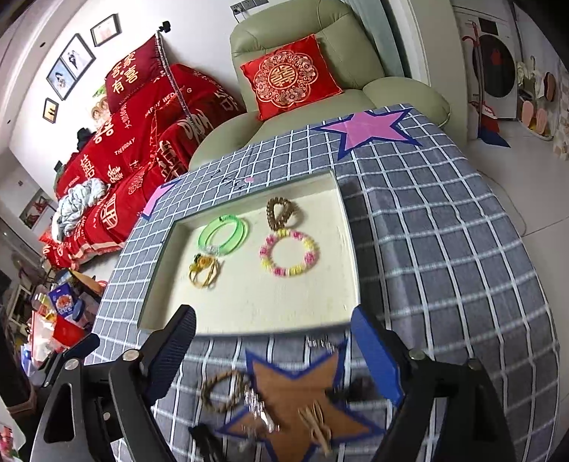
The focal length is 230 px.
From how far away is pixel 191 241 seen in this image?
0.379 metres

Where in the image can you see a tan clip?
[316, 421]

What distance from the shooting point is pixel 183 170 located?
1030 millimetres

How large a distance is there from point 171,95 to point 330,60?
1.086 m

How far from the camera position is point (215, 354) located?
0.228 metres

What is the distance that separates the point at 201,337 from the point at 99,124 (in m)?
2.331

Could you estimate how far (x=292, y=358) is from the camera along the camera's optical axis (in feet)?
0.654

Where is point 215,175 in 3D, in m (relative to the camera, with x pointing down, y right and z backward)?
(-0.133, -0.162, -0.519)

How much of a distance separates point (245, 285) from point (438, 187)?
0.292m

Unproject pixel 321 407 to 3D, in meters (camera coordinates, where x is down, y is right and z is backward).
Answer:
(0.155, 0.036, -0.157)

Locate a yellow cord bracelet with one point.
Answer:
(204, 271)

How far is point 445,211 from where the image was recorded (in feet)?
0.776

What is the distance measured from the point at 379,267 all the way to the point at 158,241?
0.424 m

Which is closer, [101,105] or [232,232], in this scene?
[232,232]

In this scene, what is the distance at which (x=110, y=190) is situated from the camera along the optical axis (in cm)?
155.8

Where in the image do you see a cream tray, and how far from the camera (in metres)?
(249, 321), 0.241 metres

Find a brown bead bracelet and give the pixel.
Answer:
(281,213)

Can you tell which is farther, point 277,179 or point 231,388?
point 277,179

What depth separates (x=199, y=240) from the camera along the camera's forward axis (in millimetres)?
346

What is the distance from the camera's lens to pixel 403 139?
35.5 cm

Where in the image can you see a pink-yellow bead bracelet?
[290, 253]

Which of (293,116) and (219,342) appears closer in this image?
(219,342)

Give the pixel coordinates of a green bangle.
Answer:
(225, 233)
